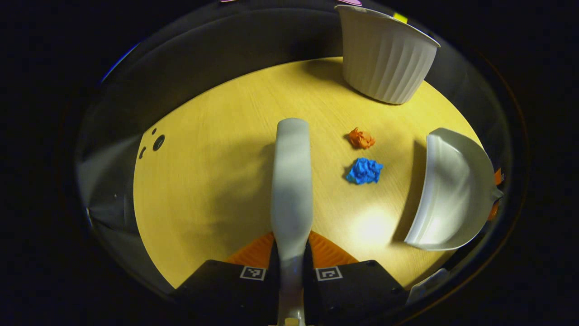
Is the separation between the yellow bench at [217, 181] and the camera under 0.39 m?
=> Yep.
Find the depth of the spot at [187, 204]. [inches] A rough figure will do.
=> The depth is 7 in.
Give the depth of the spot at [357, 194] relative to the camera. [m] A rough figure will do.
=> It's 0.16 m away.
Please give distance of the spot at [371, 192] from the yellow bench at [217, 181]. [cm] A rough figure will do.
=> Around 21 cm.
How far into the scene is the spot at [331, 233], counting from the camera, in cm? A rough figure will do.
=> It's 15 cm away.
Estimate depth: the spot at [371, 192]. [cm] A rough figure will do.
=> Close to 16 cm.
